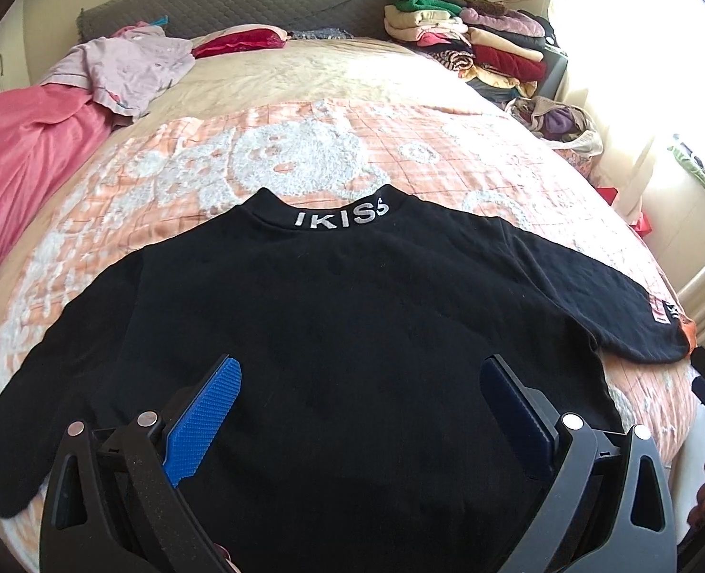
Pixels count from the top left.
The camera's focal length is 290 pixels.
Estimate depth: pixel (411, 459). ~15.2 cm
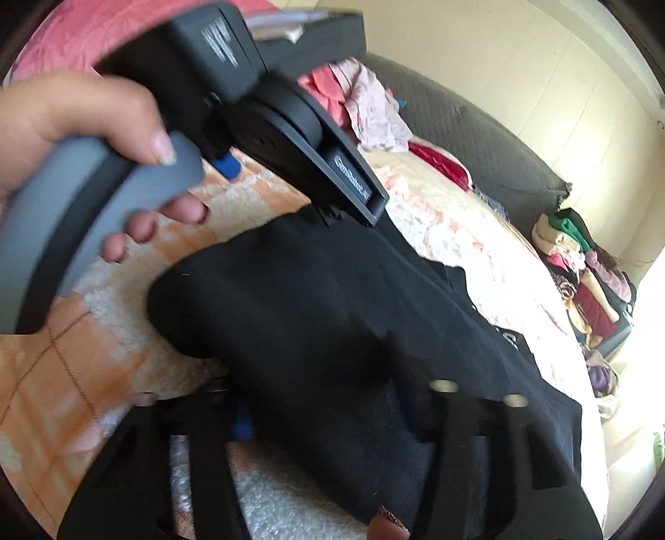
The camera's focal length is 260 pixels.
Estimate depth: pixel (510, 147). ~138.8 cm
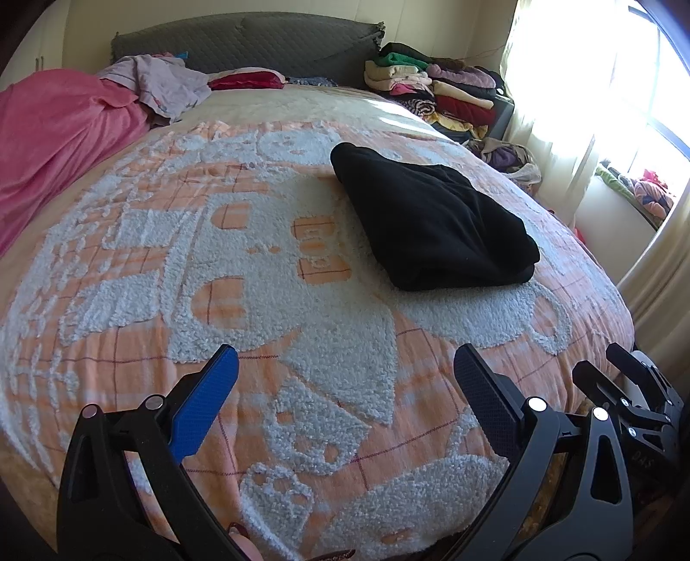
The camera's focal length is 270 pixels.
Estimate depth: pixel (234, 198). ~29.8 cm
